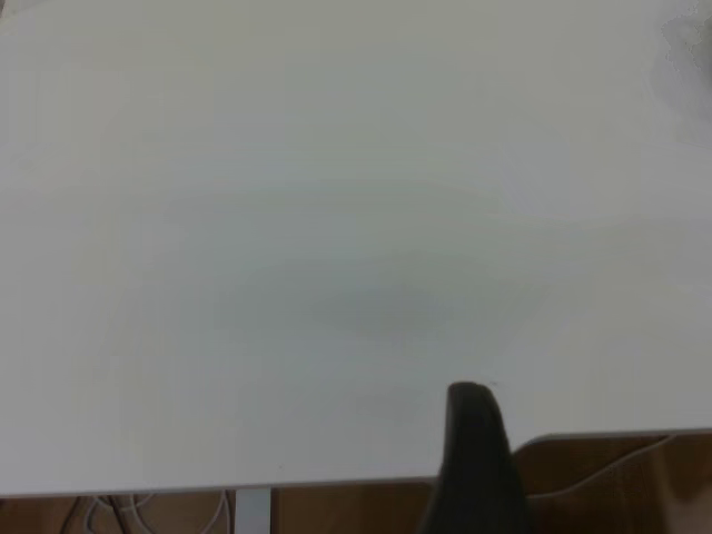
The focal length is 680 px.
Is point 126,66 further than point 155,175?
Yes

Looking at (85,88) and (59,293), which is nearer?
(59,293)

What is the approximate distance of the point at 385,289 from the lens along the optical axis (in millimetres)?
477

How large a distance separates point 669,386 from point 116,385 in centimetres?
36.0

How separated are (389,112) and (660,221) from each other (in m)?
0.22

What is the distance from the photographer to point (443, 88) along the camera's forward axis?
54.9 cm

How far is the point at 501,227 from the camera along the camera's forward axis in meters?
0.49

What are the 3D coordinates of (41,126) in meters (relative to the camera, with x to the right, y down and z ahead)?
(-0.255, -0.118, 0.545)

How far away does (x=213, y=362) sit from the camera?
0.46m

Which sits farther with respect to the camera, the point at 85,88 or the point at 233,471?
the point at 85,88

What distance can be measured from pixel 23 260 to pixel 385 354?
26.9 centimetres

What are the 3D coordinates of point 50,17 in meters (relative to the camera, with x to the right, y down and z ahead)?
(-0.270, -0.223, 0.594)

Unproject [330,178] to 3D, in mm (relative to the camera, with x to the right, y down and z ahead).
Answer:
(-25, -74, 517)

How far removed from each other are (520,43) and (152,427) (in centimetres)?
41.1

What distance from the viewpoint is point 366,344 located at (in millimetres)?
461

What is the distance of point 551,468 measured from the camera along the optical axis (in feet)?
3.59

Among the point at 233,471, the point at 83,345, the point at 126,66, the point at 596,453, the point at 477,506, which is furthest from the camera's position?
the point at 596,453

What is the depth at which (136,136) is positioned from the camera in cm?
53.8

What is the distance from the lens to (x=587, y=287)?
0.47 metres

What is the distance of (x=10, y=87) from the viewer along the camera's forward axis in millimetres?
563

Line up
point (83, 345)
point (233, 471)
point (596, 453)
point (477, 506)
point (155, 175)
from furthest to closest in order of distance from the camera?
point (596, 453) > point (155, 175) > point (83, 345) > point (233, 471) > point (477, 506)

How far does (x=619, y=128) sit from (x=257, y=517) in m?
0.95
